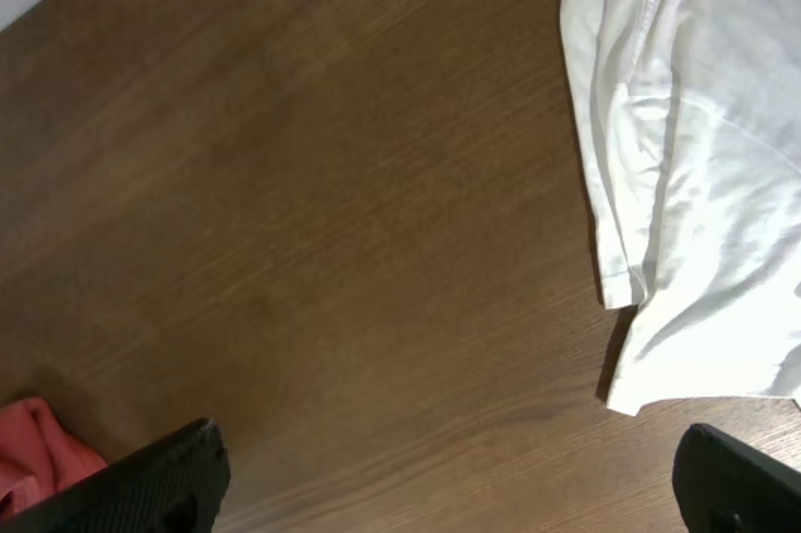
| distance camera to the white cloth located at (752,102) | 28.3 cm |
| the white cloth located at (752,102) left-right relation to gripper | Right |
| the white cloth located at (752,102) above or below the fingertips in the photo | Above |
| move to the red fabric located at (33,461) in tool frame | 32.3 cm left, then 21.9 cm down, then 20.1 cm forward |
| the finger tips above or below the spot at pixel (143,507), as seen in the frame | Above |
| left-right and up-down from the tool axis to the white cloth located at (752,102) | 17.6 cm right, then 4.2 cm up |
